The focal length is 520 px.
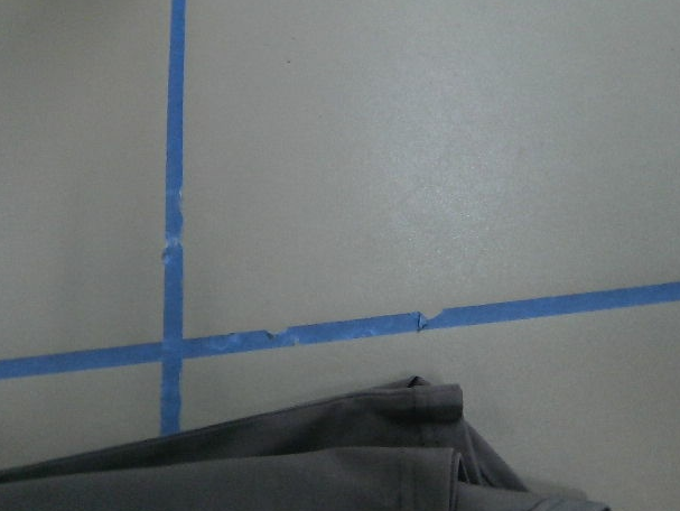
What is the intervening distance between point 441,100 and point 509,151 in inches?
2.14

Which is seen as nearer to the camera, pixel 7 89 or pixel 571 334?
pixel 571 334

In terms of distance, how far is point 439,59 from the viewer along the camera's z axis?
341mm

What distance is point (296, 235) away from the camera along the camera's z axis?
0.286 m

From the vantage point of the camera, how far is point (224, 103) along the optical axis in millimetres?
328

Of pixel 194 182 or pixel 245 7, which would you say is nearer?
pixel 194 182

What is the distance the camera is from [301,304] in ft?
0.881

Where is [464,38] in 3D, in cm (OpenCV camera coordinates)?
(8.4, -14.6, 34.9)

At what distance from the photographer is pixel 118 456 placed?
0.235 meters

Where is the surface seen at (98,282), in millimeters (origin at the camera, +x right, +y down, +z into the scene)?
(-129, 15, 276)

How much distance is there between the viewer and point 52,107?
13.01 inches

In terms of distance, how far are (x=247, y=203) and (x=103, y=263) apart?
8.4 centimetres

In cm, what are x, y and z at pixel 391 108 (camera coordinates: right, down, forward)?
(3.2, -9.2, 32.4)

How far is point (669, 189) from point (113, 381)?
1.036 ft

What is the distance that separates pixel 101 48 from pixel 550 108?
11.77 inches

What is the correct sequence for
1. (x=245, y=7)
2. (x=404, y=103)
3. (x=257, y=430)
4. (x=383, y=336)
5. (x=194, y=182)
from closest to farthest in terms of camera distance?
1. (x=257, y=430)
2. (x=383, y=336)
3. (x=194, y=182)
4. (x=404, y=103)
5. (x=245, y=7)

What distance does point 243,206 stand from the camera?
29.5cm

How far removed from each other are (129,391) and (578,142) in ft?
0.933

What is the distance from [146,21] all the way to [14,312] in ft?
0.713

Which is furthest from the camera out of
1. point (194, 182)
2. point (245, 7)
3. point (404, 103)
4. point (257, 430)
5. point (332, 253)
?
point (245, 7)

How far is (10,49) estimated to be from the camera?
35.4 cm

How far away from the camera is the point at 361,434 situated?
0.238 m

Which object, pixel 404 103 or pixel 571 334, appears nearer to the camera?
pixel 571 334
